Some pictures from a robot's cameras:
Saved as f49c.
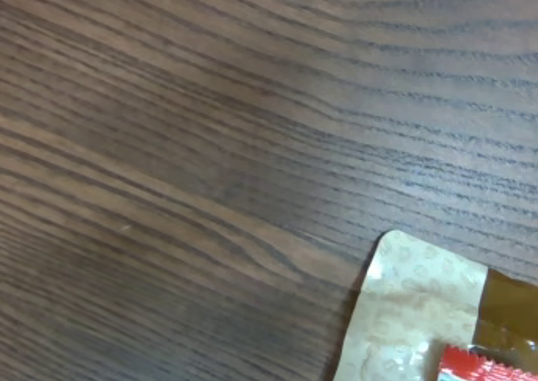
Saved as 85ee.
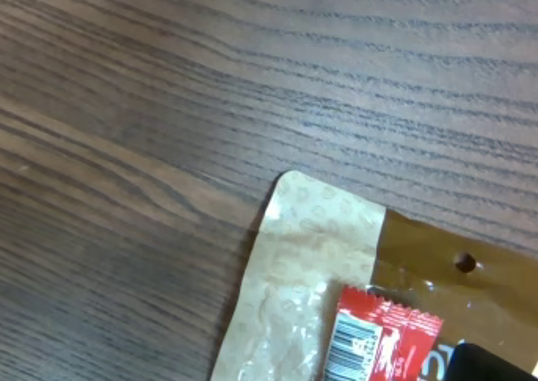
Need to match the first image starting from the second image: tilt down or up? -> up
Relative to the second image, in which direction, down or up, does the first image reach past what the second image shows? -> up
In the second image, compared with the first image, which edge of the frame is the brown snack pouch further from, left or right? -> right
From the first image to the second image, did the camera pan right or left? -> right
